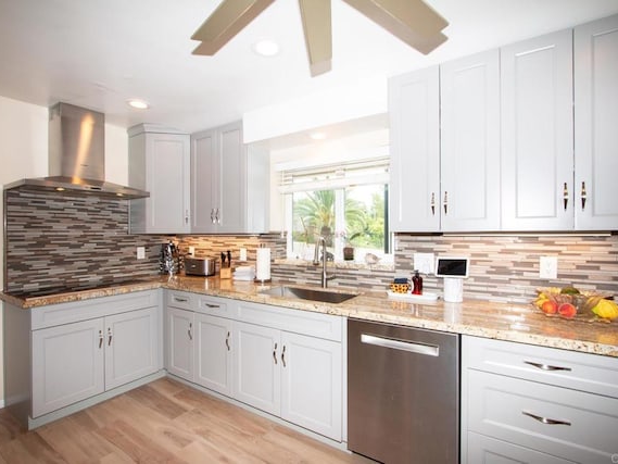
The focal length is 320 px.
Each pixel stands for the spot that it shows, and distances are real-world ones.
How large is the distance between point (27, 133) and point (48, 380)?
196 cm

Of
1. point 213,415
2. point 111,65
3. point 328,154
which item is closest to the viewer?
point 111,65

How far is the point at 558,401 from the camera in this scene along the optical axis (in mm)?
1360

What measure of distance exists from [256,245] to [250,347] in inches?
44.6

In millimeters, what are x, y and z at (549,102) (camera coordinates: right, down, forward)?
(1233, -665, 1634)

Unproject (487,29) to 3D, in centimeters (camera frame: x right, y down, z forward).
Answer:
(92, -104, 164)

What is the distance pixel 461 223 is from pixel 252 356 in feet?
5.55

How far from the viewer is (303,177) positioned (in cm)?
302

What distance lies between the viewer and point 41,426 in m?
2.21

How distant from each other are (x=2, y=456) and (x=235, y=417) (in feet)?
4.56

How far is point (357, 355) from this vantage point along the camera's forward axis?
72.5 inches

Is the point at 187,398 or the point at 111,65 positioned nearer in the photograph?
the point at 111,65

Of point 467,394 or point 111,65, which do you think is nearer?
point 467,394

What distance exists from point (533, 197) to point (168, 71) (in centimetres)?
230

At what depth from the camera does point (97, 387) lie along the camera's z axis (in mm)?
2477

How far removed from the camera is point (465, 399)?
60.9 inches

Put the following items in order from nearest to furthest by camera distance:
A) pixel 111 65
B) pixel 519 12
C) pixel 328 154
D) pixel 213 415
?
pixel 519 12 → pixel 111 65 → pixel 213 415 → pixel 328 154

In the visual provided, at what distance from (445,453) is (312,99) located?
2349 millimetres

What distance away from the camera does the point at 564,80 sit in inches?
63.0

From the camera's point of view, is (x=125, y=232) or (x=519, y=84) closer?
(x=519, y=84)

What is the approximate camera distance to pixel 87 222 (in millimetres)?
2965

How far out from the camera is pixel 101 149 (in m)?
2.85

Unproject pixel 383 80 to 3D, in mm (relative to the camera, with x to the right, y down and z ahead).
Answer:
(500, -1010, 2116)
